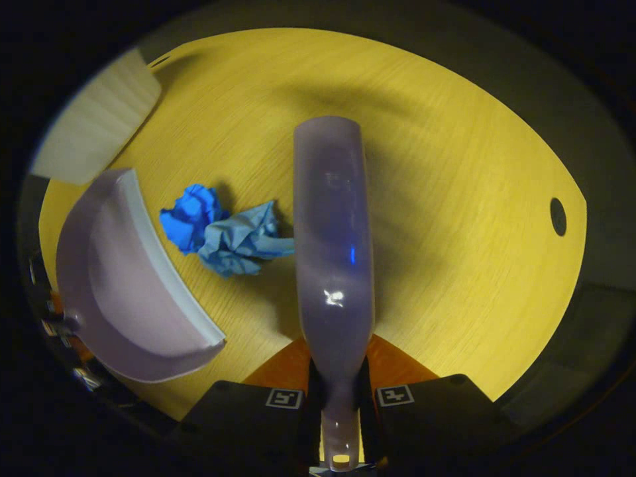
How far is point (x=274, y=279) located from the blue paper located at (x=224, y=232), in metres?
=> Approximately 0.047 metres.
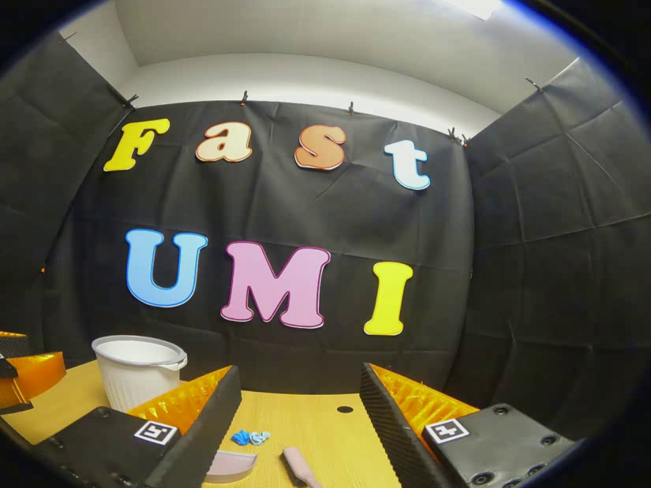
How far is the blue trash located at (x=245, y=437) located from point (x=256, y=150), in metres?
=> Approximately 1.054 metres.
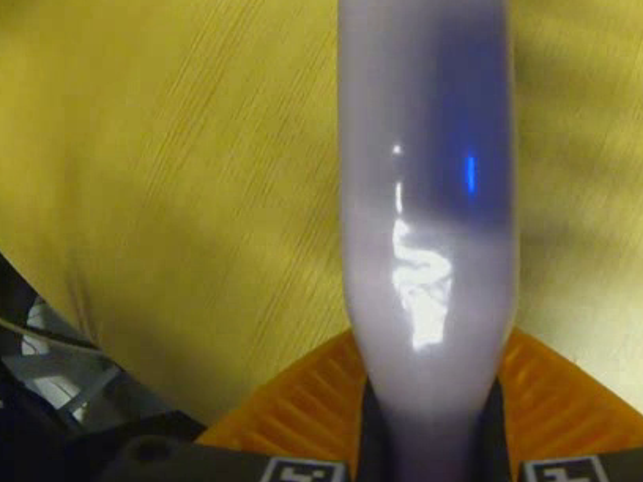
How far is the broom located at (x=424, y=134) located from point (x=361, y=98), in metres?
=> Approximately 0.015 metres.
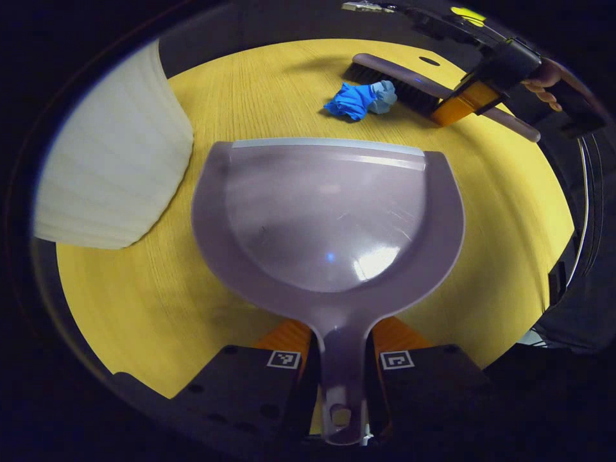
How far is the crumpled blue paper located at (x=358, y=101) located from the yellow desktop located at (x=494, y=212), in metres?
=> Approximately 0.206 metres.
